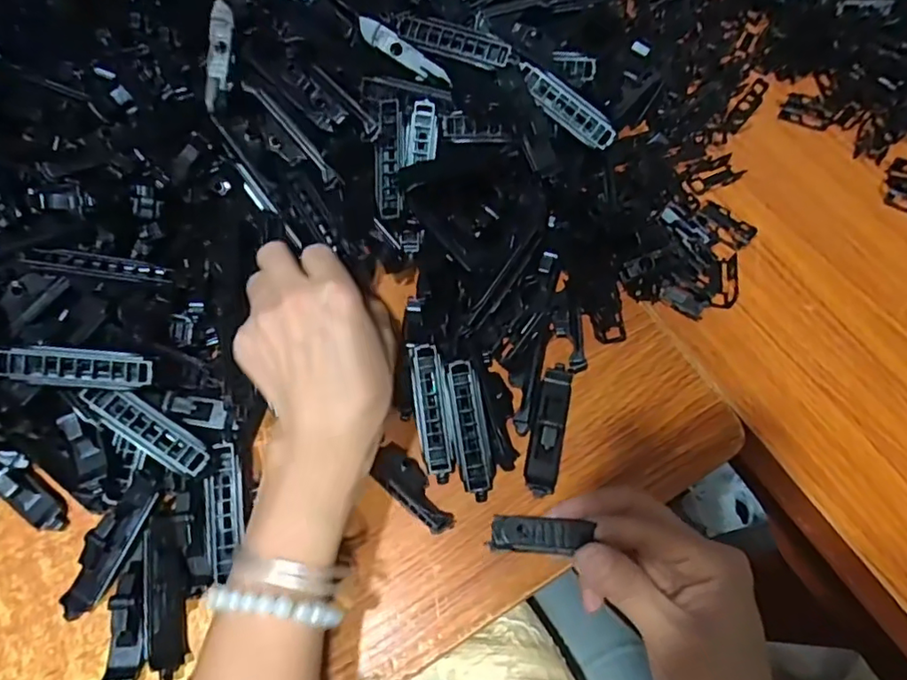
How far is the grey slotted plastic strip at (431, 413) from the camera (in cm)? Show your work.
Edges: (423, 344), (439, 483)
Physical size ≈ 8.2 cm
Size in pixels = sqrt((439 - 423)^2 + (483 - 344)^2) = 140 px
Focal length ≈ 580 px
Depth = focal length * physical size / size in pixels = 580 * 8.2 / 140 = 34.0 cm
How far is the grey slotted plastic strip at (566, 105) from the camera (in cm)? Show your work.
Edges: (518, 65), (613, 141)
Physical size ≈ 7.8 cm
Size in pixels = sqrt((613 - 518)^2 + (141 - 65)^2) = 122 px
Depth = focal length * physical size / size in pixels = 580 * 7.8 / 122 = 37.1 cm
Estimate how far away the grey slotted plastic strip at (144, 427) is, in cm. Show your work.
Edges: (86, 389), (204, 470)
Physical size ≈ 7.6 cm
Size in pixels = sqrt((204 - 86)^2 + (470 - 389)^2) = 143 px
Depth = focal length * physical size / size in pixels = 580 * 7.6 / 143 = 30.8 cm
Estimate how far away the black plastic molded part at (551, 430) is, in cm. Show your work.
Edges: (558, 364), (537, 496)
Physical size ≈ 7.9 cm
Size in pixels = sqrt((558 - 537)^2 + (496 - 364)^2) = 134 px
Depth = focal length * physical size / size in pixels = 580 * 7.9 / 134 = 34.2 cm
